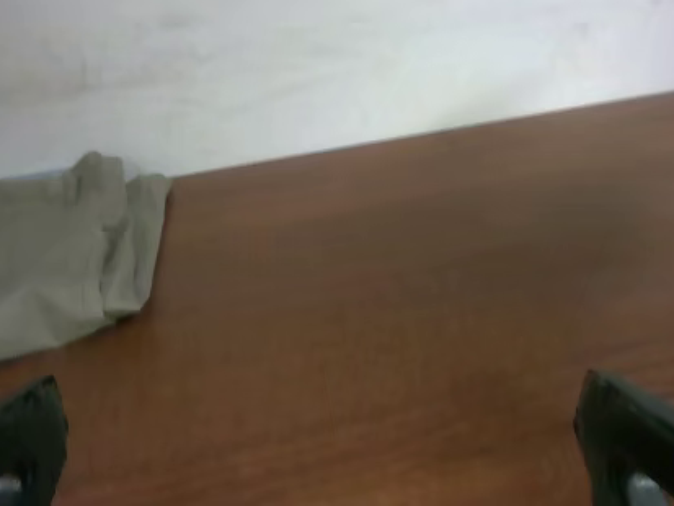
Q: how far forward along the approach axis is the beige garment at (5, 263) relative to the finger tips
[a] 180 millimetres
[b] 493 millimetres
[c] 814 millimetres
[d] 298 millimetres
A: d
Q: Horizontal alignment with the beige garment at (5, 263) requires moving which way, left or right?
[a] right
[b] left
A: b
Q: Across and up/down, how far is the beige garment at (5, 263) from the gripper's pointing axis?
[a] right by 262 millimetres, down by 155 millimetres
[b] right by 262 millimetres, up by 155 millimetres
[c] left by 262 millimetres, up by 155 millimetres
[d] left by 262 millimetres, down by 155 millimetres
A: d
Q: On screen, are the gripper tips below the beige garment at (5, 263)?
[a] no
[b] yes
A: b
